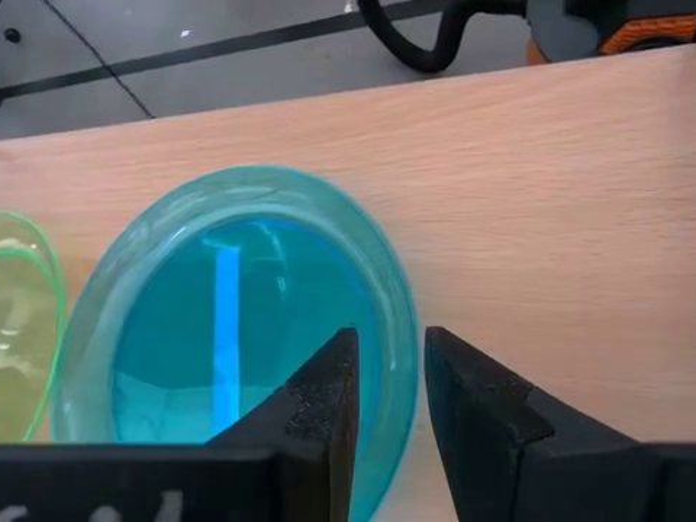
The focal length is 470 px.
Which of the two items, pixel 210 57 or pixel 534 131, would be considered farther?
pixel 210 57

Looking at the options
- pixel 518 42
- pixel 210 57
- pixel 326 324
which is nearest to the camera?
pixel 326 324

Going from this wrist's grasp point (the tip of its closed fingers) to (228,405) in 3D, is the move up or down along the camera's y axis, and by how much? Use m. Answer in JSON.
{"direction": "down", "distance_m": 0.037}

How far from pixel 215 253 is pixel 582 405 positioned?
147mm

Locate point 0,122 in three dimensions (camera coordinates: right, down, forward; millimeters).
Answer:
(-1633, -652, 2214)

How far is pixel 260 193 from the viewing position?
19.3 cm

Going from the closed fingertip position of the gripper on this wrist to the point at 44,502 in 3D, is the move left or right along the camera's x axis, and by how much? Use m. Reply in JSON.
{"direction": "left", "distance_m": 0.035}

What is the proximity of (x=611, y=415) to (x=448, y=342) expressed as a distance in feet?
0.26

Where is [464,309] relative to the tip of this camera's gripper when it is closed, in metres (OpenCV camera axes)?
(0.029, -0.003, 0.056)

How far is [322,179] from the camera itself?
202 mm

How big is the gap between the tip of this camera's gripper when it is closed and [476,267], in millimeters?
70

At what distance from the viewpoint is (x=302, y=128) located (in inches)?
8.48

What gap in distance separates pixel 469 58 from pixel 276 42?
2.323ft

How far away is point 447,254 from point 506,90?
0.232ft

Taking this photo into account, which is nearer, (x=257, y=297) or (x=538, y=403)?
(x=538, y=403)

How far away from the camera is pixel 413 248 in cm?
17.8

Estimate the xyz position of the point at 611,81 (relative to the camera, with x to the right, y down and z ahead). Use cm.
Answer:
(9.6, -6.6, 17.1)

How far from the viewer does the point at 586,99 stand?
172 millimetres

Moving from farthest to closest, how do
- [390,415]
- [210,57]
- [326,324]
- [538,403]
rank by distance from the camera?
1. [210,57]
2. [326,324]
3. [390,415]
4. [538,403]

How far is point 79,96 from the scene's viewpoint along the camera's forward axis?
202.8 cm

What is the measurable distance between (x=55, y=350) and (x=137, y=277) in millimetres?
59

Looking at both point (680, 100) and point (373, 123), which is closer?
point (680, 100)

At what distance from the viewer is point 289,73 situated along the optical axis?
1584mm

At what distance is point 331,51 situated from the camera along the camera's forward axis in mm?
1542

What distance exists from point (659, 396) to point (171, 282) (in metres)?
0.18

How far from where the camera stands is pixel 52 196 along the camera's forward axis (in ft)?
0.87

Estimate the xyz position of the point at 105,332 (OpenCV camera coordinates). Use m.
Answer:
(-0.106, 0.031, 0.205)
